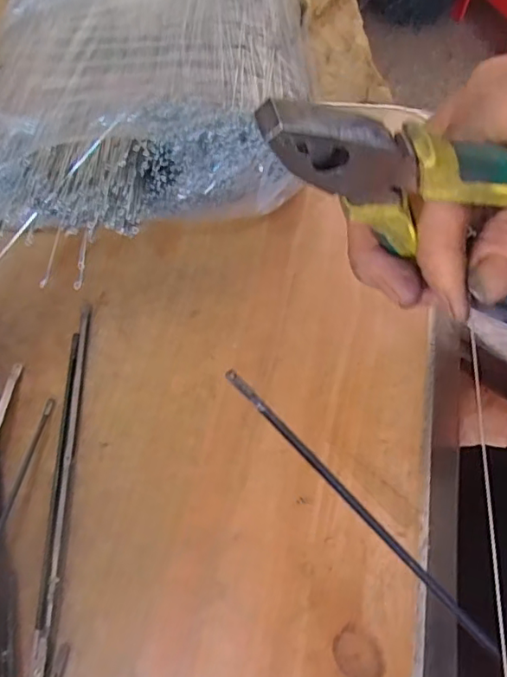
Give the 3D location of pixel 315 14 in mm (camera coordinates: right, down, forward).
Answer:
(47, -248, 422)

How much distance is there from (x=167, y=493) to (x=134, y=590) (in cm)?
4.1

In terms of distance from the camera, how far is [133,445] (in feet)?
0.895

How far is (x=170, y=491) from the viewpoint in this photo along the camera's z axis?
10.10 inches

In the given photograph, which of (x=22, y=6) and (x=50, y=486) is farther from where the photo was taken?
(x=22, y=6)

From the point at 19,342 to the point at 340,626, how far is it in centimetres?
21.8

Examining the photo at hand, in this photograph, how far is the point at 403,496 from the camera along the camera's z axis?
25.6 centimetres

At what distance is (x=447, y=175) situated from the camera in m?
0.156

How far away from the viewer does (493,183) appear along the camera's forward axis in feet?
0.547

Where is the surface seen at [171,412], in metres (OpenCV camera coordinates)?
(-0.042, 0.037, 0.283)

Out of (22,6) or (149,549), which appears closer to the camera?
(149,549)

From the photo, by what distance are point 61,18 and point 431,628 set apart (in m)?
0.408

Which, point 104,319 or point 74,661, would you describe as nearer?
point 74,661

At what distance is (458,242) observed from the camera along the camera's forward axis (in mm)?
177

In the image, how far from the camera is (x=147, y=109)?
0.293 metres

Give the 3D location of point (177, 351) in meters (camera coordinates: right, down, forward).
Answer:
(-0.041, 0.007, 0.300)

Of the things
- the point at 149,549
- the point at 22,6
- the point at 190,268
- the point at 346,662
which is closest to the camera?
the point at 346,662

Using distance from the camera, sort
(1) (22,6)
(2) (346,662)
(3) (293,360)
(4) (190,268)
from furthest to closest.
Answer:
(1) (22,6) → (4) (190,268) → (3) (293,360) → (2) (346,662)

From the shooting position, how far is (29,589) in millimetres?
242

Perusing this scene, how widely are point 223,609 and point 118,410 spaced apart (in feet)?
0.355

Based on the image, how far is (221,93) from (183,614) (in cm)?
25.2

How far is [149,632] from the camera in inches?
9.04

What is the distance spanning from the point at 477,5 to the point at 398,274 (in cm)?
165.4
